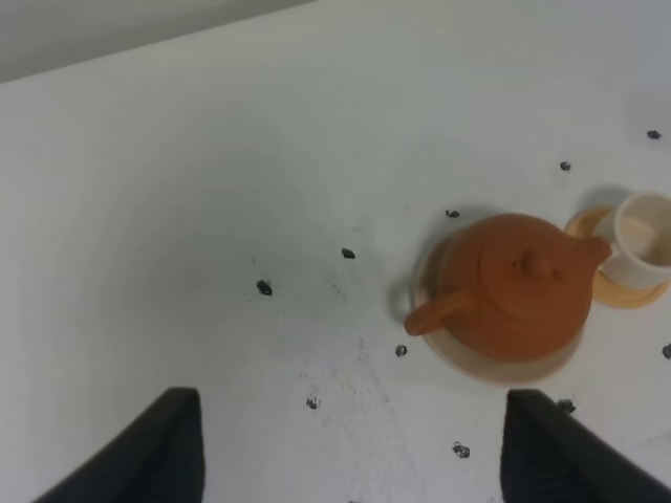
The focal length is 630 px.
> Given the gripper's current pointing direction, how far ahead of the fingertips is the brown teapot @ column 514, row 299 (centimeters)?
Roughly 20.5 cm ahead of the tips.
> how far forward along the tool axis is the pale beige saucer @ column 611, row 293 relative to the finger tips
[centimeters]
It's 27.1 cm.
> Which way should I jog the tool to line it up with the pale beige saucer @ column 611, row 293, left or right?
Easy: right.
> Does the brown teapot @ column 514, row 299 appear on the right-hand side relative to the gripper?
yes
